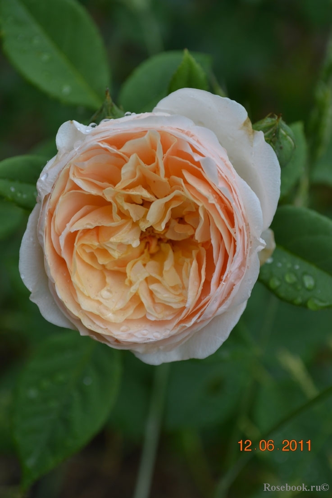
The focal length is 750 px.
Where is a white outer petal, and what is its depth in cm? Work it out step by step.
Position in the image: (233, 141)
Edge pixels: (185, 88), (279, 194)
Span in pixels = sqrt((279 - 185)**2 + (194 - 88)**2) = 142 px
Physical span ~ 4.4 cm
Depth = focal length * physical span / span in pixels = 750 * 4.4 / 142 = 23.2 cm
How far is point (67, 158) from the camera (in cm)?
22.1
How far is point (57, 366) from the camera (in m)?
0.309
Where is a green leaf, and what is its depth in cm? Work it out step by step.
Position in the image: (62, 400)
Edge pixels: (22, 485), (91, 340)
Span in pixels = sqrt((91 - 22)**2 + (485 - 340)**2) = 161 px
Physical span ~ 6.5 cm
Depth = focal length * physical span / span in pixels = 750 * 6.5 / 161 = 30.3 cm
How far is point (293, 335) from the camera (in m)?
0.403
